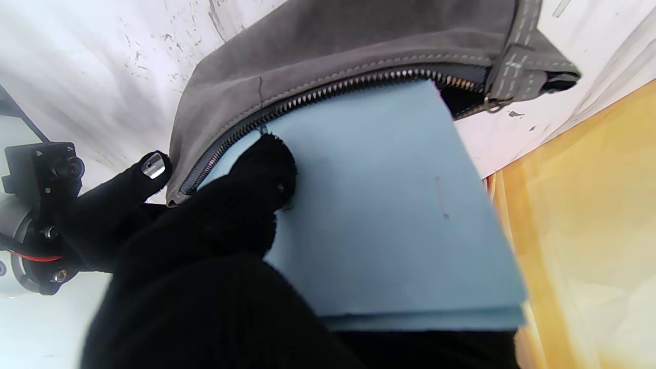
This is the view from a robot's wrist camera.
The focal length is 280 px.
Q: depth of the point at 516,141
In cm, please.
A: 41.4 cm.
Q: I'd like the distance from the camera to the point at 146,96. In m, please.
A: 0.304 m.
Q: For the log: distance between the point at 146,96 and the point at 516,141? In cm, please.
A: 49.4 cm.
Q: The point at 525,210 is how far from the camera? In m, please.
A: 0.440 m.
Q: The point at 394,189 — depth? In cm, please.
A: 10.6 cm.
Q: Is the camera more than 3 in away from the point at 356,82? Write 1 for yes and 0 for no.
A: 1
